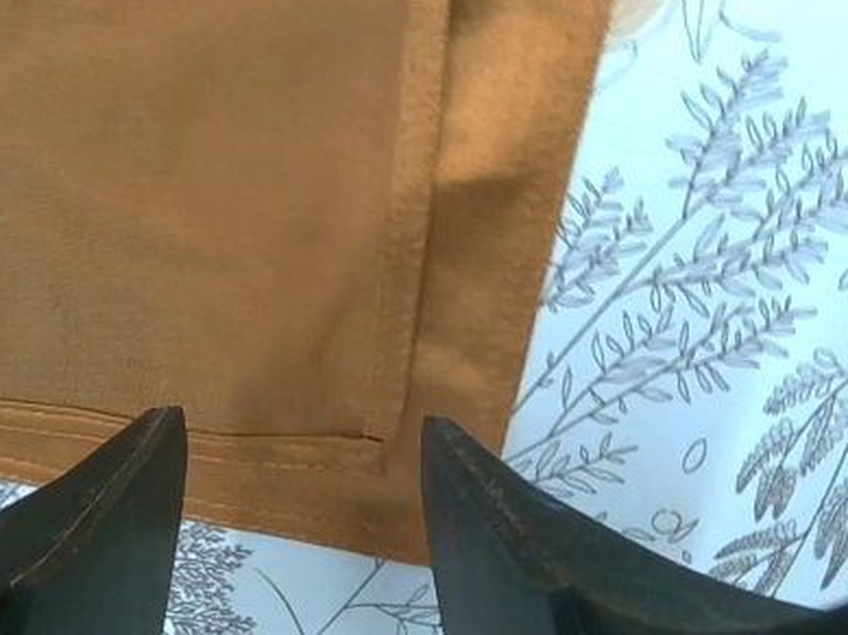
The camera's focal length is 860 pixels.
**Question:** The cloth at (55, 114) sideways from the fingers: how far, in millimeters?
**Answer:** Left by 53 mm

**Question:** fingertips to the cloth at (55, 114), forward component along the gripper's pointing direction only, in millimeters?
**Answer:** About 69 mm

